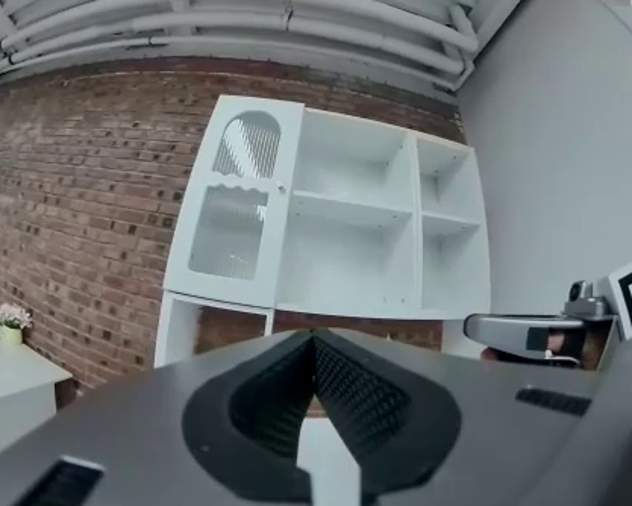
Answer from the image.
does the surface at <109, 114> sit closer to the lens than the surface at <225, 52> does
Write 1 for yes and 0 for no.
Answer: 1
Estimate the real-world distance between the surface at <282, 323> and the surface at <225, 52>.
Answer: 151.2 centimetres
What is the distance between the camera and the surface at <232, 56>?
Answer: 99.5 centimetres
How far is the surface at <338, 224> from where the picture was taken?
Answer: 88.3 centimetres
